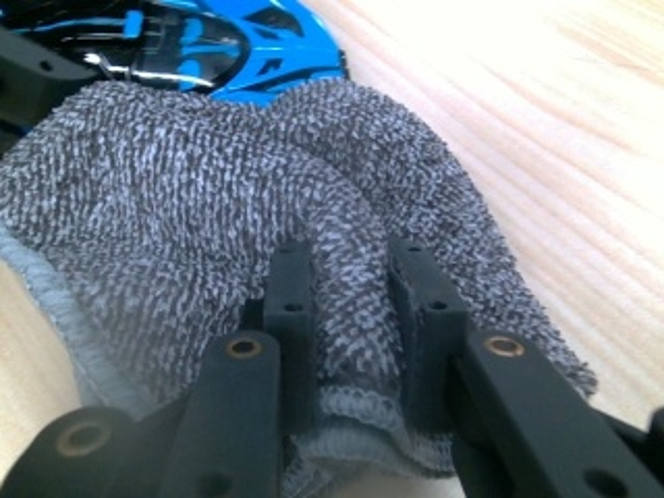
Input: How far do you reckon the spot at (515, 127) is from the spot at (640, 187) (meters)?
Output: around 0.041 m
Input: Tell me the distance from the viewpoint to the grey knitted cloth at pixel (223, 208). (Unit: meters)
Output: around 0.085 m
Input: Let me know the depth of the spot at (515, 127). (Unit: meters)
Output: around 0.152 m
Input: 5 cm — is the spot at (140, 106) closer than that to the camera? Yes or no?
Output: no
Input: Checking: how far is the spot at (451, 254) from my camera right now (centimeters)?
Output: around 9.1 cm
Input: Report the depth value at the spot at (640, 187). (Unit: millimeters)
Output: around 143 mm
